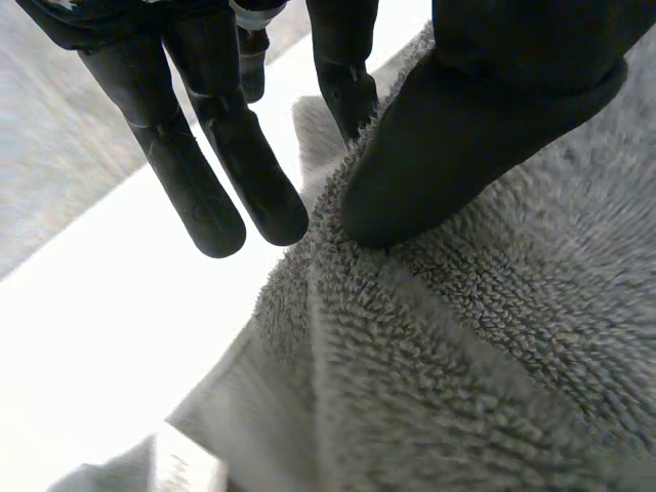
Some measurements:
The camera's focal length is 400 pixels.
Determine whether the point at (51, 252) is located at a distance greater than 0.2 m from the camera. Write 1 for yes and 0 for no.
1
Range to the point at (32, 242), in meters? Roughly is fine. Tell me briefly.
0.51 m.
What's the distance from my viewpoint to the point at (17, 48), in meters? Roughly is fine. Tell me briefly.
I'd say 0.47 m.
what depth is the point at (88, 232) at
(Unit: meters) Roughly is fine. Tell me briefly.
It's 0.47 m away.
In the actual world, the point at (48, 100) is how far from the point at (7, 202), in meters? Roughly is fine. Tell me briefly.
About 0.13 m apart.
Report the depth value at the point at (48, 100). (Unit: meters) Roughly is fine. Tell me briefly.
That's 0.50 m.
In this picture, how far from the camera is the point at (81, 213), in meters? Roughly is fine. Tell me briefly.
It's about 0.54 m away.
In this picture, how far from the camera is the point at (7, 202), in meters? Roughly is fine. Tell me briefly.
0.49 m, roughly.
